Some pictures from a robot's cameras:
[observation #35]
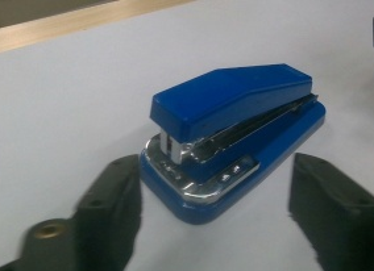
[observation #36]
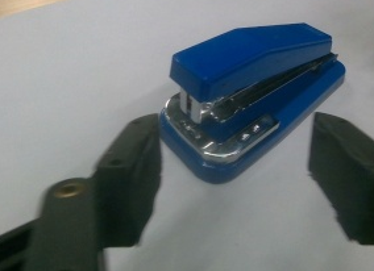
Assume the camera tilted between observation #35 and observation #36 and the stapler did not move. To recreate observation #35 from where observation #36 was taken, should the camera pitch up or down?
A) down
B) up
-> B)
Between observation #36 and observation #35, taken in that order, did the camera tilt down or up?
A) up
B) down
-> A)
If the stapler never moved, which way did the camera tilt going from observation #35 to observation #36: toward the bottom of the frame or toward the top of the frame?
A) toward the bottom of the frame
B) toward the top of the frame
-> A)
